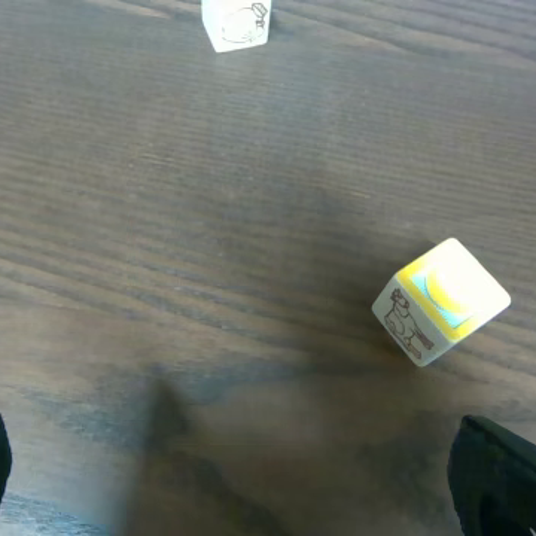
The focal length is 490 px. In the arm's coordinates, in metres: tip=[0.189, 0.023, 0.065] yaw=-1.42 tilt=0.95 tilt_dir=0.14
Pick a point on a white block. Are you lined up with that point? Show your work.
White block: at (441, 298)
Where the gripper would land if lowered straight down: (216, 477)
Offset right in the image ≈ 0.075 m
Offset up in the image ≈ 0.053 m
Image right, in the arm's axes = (cos(yaw), sin(yaw)) = (cos(-1.42), sin(-1.42)) = (0.150, -0.989)
Image up, in the arm's axes = (-sin(yaw), cos(yaw)) = (0.989, 0.150)
Move = offset right * image right + offset up * image up = 0.075 * (0.150, -0.989) + 0.053 * (0.989, 0.150) = (0.064, -0.066) m
New position = tip + move = (0.189, 0.023) + (0.064, -0.066) = (0.253, -0.043) m
Length of the move = sqrt(0.064^2 + (-0.066)^2) = 0.092 m
Lined up (within 0.02 m)? 0.092 >= 0.02, so no
